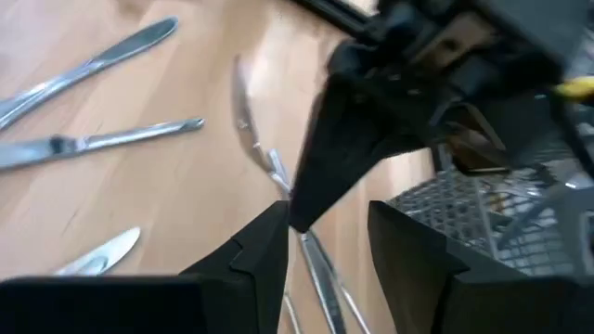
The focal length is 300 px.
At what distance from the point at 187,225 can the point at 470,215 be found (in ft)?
0.881

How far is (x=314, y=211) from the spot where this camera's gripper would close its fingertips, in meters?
0.046

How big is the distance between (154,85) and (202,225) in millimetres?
157

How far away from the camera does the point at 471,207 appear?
29.4cm

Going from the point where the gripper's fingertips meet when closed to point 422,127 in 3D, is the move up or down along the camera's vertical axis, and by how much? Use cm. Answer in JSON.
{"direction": "up", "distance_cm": 3.5}

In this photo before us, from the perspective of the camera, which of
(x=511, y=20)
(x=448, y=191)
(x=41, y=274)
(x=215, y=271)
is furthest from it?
(x=448, y=191)

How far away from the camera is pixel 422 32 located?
11.7 cm

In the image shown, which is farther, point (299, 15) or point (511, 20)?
point (299, 15)

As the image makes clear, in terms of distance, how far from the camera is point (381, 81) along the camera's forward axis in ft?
0.429

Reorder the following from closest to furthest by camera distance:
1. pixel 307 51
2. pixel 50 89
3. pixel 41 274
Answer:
pixel 41 274
pixel 50 89
pixel 307 51

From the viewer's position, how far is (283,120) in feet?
1.268

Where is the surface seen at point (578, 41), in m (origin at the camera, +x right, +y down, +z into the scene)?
(0.084, -0.037, 0.089)

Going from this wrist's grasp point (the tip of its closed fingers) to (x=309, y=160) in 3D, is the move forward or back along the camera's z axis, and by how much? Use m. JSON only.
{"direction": "forward", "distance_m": 0.040}

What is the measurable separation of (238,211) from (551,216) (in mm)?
319

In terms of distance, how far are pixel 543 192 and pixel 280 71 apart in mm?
338

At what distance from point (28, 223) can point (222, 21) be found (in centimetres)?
31.8

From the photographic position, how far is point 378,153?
0.148m

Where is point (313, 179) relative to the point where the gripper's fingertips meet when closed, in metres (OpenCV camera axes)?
(-0.002, -0.011, 0.042)

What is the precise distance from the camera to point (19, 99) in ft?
0.805

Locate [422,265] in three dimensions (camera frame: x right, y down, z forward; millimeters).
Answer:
(29, 23, 69)

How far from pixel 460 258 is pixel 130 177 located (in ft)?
0.886

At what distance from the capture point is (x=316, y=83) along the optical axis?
453mm

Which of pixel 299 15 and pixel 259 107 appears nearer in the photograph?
pixel 259 107

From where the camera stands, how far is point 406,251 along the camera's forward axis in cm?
7.6

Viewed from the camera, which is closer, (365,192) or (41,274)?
(41,274)

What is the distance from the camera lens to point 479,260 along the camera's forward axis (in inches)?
2.53

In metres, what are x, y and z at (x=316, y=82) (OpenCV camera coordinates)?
(0.031, -0.125, 0.455)
